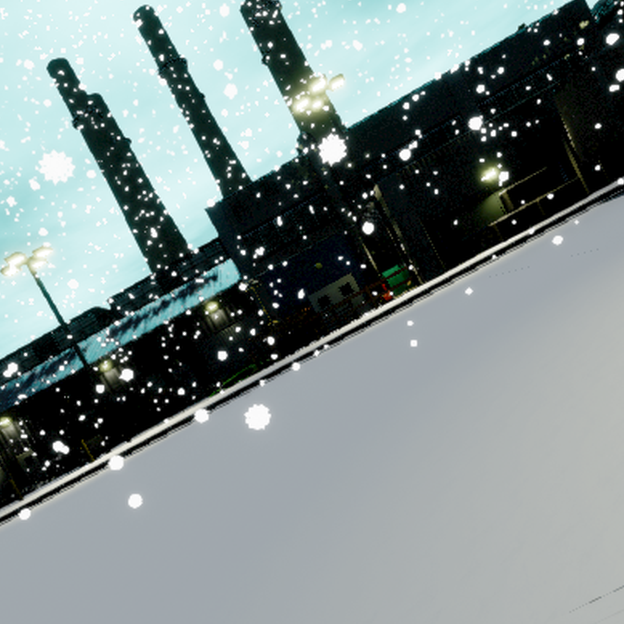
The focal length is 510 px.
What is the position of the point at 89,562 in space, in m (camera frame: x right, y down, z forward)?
(-2.46, 2.77, 5.35)

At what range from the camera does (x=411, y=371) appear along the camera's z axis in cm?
656

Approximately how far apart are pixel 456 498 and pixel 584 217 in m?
16.6

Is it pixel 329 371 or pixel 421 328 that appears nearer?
pixel 421 328

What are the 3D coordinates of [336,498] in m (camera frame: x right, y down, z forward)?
(0.17, 1.31, 3.46)

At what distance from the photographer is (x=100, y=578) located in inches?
177

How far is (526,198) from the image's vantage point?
22.6 meters

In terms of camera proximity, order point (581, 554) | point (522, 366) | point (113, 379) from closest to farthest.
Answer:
point (581, 554) → point (522, 366) → point (113, 379)

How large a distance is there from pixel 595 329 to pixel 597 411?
171 cm

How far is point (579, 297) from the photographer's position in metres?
5.71

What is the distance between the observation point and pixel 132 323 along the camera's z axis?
36.9 m

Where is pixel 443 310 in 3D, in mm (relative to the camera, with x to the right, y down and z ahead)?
(2945, 25, 11670)

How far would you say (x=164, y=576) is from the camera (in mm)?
3658

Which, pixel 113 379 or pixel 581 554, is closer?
pixel 581 554

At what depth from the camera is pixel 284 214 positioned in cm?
3187

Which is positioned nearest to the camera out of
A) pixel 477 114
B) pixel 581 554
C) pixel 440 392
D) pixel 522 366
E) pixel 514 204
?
pixel 581 554

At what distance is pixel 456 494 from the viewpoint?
8.59 feet

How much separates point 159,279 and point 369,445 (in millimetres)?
40262

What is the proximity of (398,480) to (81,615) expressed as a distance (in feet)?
8.97

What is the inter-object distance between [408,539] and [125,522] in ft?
17.7

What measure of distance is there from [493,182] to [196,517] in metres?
22.4

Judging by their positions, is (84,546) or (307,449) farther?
(84,546)

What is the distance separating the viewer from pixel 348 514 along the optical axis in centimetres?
307
